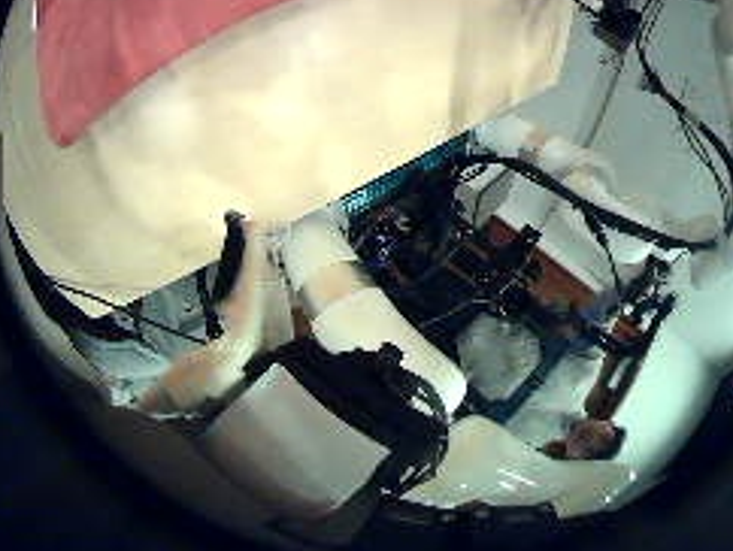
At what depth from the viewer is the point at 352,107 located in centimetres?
19.8

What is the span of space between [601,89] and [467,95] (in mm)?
986

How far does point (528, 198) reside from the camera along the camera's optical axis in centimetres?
129.8

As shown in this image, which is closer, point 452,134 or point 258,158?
point 258,158

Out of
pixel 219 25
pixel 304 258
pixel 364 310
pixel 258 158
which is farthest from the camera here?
pixel 304 258

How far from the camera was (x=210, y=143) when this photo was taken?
6.56 inches

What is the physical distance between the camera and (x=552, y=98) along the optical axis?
26.00 inches

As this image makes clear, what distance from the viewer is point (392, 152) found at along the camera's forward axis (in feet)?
0.93

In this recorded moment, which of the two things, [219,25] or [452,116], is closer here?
[219,25]

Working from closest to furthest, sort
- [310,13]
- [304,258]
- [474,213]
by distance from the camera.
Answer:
[310,13] < [304,258] < [474,213]

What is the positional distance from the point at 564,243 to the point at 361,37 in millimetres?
1791

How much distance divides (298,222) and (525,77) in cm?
54.4

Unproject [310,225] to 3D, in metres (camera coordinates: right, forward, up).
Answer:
(-0.076, 0.313, 0.063)

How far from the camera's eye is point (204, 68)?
10.8 cm

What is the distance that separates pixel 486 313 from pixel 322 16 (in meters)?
0.86

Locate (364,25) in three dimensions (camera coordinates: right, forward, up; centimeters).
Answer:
(-1.2, 12.1, 21.6)

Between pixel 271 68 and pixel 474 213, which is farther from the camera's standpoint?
pixel 474 213

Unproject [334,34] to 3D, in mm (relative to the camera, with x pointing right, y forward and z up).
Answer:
(-39, 122, 196)

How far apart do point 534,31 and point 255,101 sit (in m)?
0.52

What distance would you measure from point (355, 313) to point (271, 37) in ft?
0.89

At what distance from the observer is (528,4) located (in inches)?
4.95

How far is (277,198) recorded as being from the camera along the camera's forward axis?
257mm

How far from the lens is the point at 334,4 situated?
96mm
